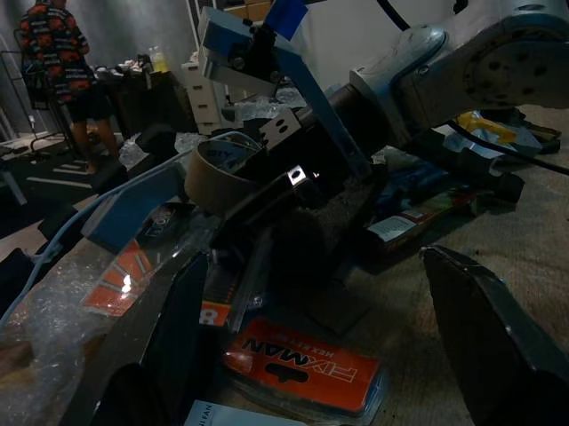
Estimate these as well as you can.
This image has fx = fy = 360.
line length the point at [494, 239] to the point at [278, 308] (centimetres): 18
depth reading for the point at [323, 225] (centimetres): 30
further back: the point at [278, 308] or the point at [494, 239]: point at [494, 239]
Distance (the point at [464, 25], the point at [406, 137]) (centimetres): 7
